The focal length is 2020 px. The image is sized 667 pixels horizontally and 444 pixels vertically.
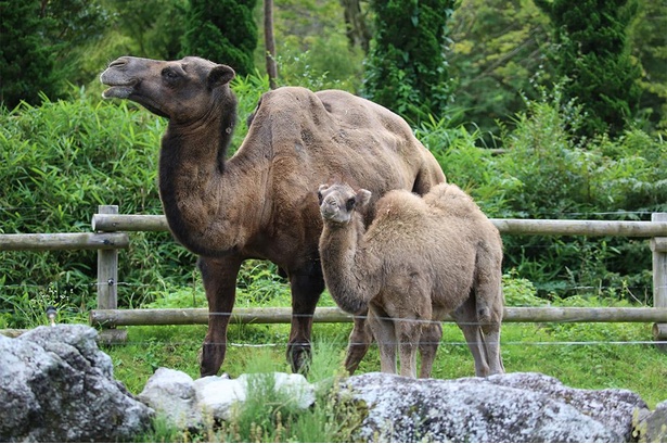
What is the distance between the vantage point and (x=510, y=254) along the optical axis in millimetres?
26254

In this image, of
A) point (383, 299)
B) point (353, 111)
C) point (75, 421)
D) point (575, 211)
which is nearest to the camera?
point (75, 421)

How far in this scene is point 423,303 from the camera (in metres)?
14.6

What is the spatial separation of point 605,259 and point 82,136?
715 cm

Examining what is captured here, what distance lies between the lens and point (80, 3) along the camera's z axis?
3851 centimetres

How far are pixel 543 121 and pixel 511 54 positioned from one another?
25.1 m

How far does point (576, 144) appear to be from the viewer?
3437 cm

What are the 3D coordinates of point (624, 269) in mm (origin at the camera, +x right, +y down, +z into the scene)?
(3907, 641, 27099)

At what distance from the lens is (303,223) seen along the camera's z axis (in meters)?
15.7

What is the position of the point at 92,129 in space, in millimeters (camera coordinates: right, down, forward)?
(-3033, -1161, 25395)

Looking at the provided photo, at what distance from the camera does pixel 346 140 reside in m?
17.1

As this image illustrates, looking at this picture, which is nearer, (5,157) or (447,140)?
(5,157)

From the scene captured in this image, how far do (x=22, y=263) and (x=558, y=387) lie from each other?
1153cm

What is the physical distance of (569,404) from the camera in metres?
11.8

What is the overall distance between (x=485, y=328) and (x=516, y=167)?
36.9ft

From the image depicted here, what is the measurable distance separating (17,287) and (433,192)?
6805mm

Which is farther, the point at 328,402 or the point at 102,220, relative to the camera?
the point at 102,220

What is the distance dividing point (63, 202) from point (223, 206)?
8686 millimetres

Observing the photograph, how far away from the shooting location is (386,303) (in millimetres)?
14620

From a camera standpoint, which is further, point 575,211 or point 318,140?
point 575,211

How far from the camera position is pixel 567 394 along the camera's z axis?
472 inches

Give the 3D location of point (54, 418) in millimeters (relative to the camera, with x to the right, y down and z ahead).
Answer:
(-1466, 1033, 10606)

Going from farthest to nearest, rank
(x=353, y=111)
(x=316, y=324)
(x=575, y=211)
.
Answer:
(x=575, y=211), (x=316, y=324), (x=353, y=111)
